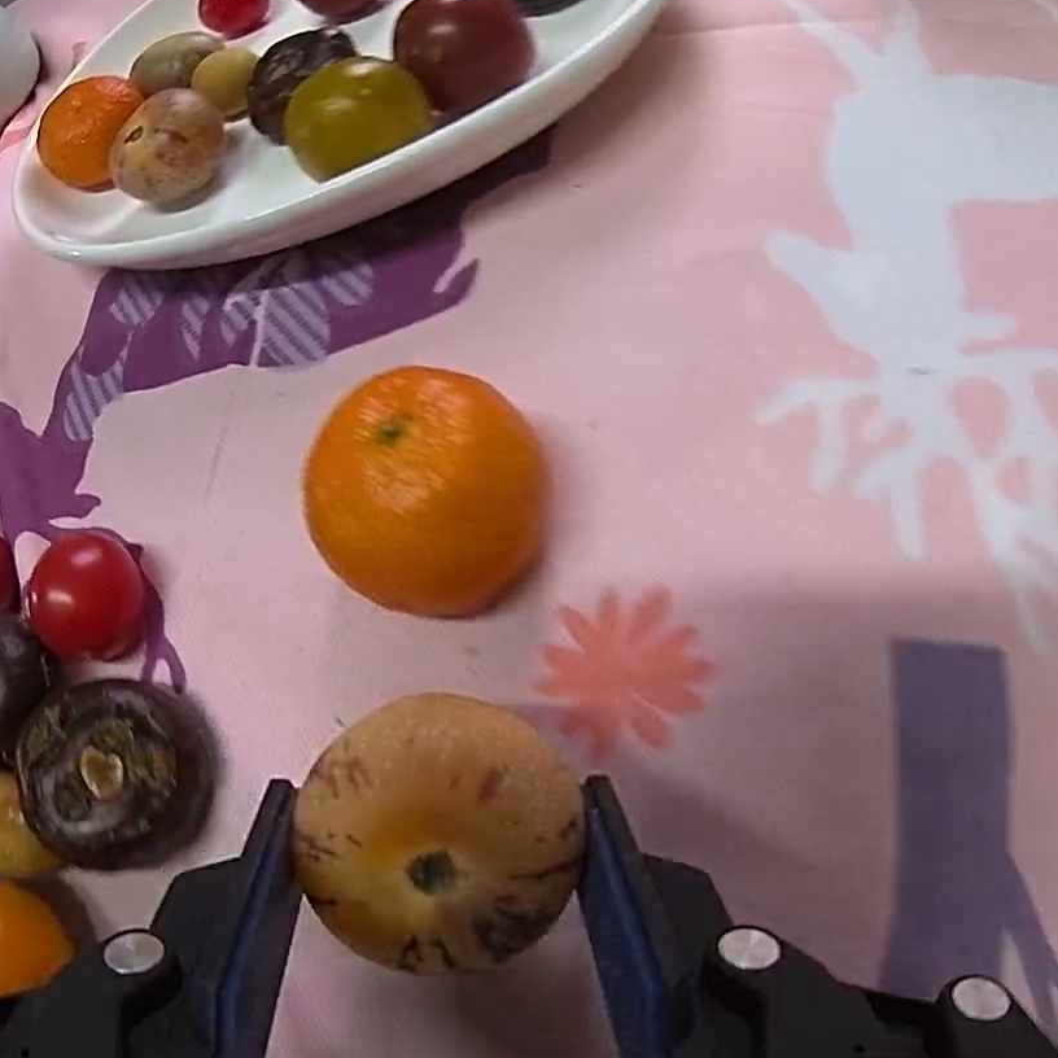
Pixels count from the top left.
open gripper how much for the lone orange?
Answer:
roughly 0.05 m
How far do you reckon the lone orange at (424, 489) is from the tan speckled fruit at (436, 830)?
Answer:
About 0.06 m apart.
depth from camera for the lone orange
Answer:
0.13 m.
